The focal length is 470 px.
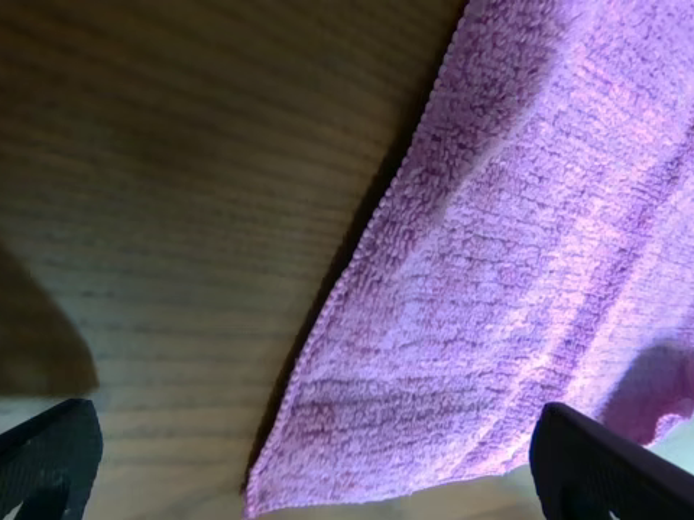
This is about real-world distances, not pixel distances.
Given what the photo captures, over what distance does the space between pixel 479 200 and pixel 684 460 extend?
0.568 meters

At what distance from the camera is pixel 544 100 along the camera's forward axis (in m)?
0.138

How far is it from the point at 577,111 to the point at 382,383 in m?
0.106

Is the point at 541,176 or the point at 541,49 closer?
the point at 541,49

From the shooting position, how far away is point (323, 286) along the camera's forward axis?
0.124 meters

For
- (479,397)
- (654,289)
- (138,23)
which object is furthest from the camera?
(654,289)

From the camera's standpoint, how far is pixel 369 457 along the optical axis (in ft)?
0.510

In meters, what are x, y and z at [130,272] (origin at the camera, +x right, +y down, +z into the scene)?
(-0.044, 0.002, 0.092)

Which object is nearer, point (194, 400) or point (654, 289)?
point (194, 400)

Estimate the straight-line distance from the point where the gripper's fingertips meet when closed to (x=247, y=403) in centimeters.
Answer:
3.7

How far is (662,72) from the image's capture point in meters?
0.170

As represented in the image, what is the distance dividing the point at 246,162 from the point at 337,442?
91mm

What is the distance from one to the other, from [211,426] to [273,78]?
8.9 centimetres

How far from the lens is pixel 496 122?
0.428ft

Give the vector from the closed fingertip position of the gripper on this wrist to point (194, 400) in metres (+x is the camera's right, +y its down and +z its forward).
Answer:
(-0.030, 0.002, 0.021)

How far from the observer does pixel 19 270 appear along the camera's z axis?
0.080 meters

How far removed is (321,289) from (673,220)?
186mm

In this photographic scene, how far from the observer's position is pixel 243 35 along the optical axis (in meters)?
0.086

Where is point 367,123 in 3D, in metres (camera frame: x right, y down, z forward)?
(0.005, -0.032, 0.110)

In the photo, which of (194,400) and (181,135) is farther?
(194,400)

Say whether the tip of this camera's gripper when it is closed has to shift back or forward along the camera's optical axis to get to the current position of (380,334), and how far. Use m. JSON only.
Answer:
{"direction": "forward", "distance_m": 0.045}

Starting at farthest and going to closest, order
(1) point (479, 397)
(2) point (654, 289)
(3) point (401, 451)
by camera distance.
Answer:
1. (2) point (654, 289)
2. (1) point (479, 397)
3. (3) point (401, 451)

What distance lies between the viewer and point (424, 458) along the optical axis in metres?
0.177

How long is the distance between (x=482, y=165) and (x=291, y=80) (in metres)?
0.064

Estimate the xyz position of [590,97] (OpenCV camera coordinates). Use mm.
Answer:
(75, -51, 151)

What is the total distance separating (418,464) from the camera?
0.580ft

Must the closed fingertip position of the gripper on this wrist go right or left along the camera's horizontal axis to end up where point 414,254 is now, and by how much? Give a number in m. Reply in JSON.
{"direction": "right", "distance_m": 0.027}
